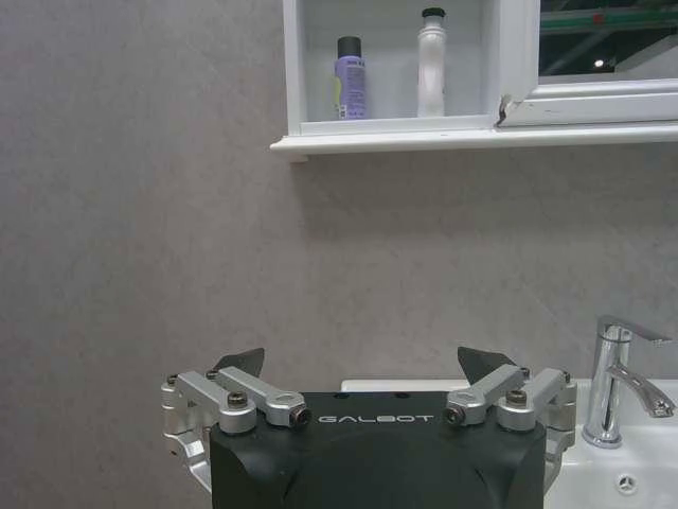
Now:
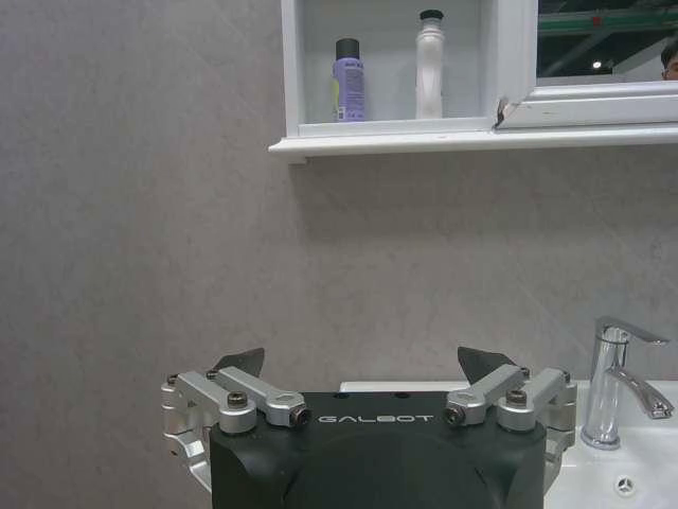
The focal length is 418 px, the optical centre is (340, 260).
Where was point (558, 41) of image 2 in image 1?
[560, 40]
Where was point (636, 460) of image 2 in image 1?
[637, 459]
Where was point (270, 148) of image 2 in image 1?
[272, 147]
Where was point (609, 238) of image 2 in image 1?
[611, 236]
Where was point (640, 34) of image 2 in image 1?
[642, 32]
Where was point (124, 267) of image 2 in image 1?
[125, 266]
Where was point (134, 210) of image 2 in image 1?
[135, 209]
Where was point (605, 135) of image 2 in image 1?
[607, 133]
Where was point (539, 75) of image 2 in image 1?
[541, 74]
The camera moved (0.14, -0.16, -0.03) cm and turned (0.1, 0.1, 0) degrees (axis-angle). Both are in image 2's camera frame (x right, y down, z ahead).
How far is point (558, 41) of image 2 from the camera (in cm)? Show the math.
Same point in image 1: (560, 40)
Lens distortion: small
Corrected for the turn = (560, 40) rotated by (-0.1, -0.1, 0) degrees = (559, 41)
Shift in x = 559 - 558 = 1 px, too small to triangulate
Depth by eye ≈ 54.7 cm
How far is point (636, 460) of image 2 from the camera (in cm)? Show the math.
Same point in image 1: (637, 459)
Lens distortion: small
Corrected for the turn = (637, 459) rotated by (-0.1, -0.1, 0) degrees = (636, 460)
Shift in x = 636 - 636 = 0 px, too small to triangulate
Depth by eye ≈ 56.7 cm
